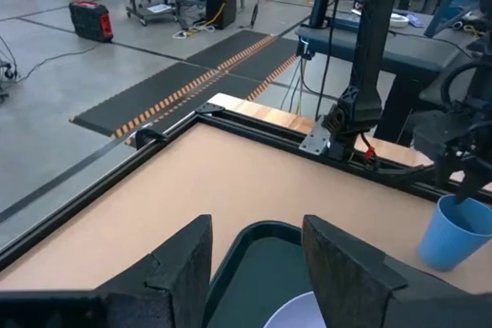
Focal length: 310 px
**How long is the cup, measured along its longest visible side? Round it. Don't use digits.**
Fourteen centimetres.

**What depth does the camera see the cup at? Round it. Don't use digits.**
Forty-nine centimetres.

